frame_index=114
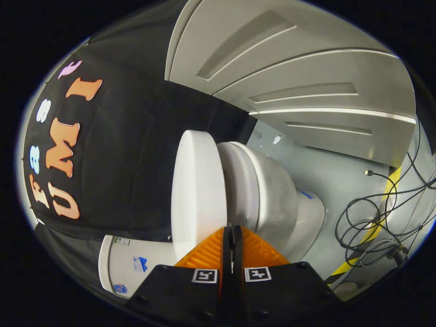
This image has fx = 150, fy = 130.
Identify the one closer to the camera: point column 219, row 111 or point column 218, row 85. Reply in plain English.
The nearer one is point column 218, row 85.
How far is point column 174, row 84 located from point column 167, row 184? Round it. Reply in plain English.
Close to 32 in.
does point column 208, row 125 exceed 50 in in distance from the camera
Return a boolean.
False
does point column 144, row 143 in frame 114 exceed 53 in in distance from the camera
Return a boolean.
False
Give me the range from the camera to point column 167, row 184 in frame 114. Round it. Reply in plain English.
It's 42 in away.
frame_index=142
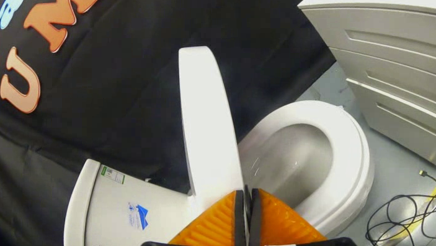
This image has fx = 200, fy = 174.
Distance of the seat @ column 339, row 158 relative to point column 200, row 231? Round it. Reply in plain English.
approx 12 in
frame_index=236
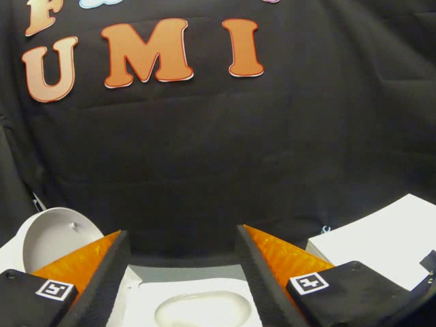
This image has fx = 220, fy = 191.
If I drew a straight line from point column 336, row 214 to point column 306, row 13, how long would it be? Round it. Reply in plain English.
That's roughly 55 in.
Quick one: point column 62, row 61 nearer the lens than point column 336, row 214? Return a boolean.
True
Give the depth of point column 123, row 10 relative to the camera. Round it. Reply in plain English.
It's about 29 in away.
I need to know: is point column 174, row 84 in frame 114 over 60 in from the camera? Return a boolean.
False
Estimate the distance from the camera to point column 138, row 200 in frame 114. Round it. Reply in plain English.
40 in.
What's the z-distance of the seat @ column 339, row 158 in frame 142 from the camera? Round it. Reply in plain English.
About 12 in.
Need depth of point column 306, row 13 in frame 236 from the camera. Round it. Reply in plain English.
36 in, roughly.
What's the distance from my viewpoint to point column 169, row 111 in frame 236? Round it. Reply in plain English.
37 in, roughly.
